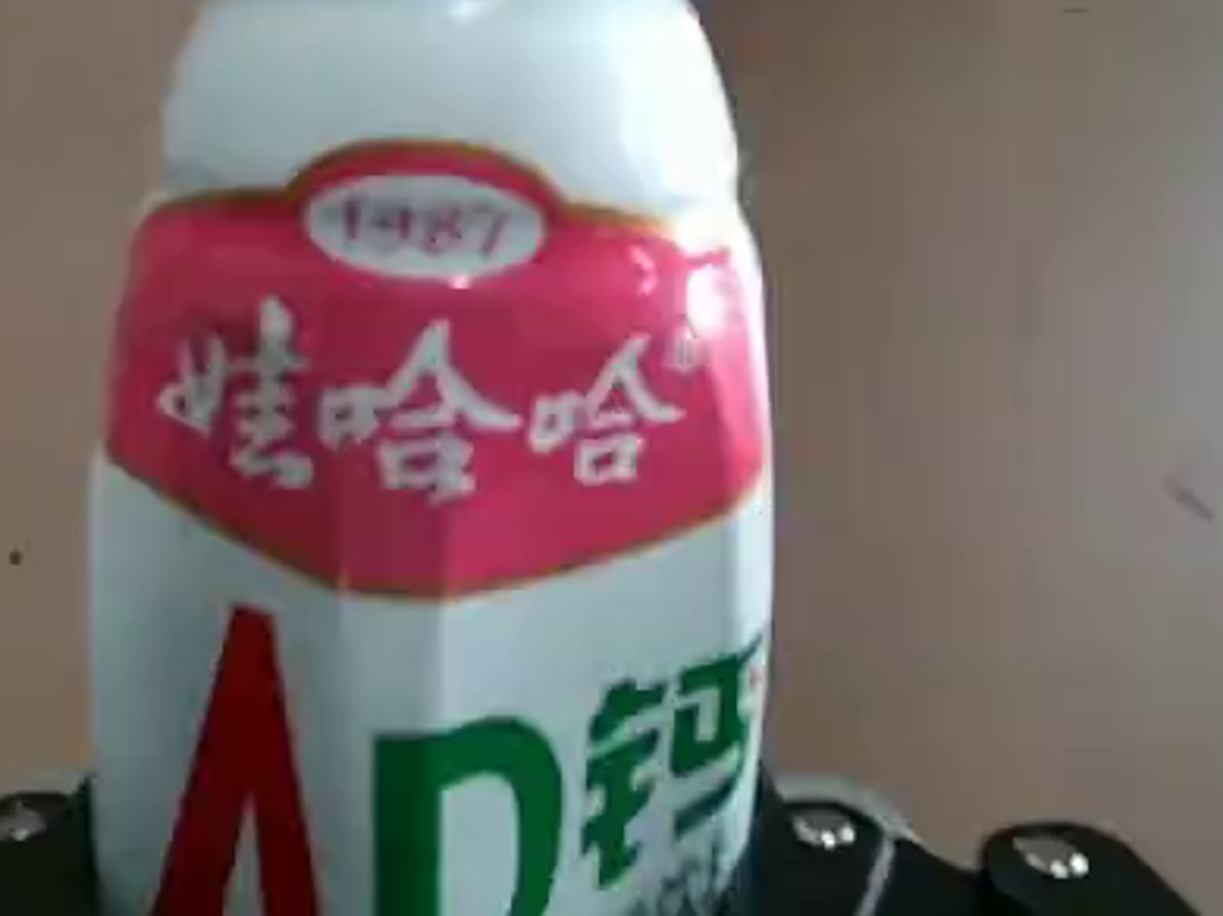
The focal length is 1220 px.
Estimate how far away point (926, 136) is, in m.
0.47
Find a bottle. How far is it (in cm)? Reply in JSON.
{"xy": [431, 475], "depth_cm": 7.4}
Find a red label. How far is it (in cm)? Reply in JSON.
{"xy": [418, 374], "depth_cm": 7.3}
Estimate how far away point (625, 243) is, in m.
0.08
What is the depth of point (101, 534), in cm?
8.5
